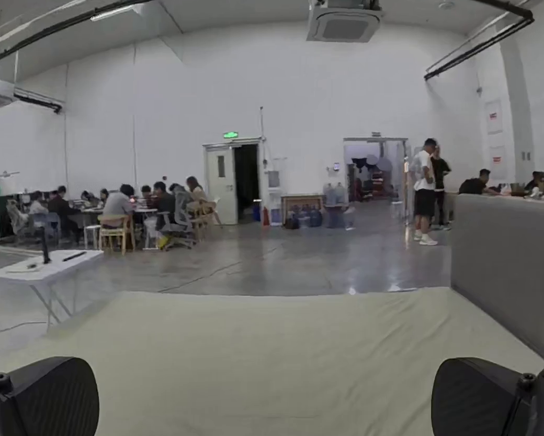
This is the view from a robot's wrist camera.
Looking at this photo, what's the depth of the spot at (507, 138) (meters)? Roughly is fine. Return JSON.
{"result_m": 5.7}

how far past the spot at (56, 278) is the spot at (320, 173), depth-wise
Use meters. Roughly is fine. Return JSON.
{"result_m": 6.0}

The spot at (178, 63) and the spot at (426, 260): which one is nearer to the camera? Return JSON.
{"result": "spot at (426, 260)"}

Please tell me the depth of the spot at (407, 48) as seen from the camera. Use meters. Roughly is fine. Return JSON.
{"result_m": 6.6}

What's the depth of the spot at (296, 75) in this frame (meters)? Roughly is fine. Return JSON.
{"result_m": 6.8}

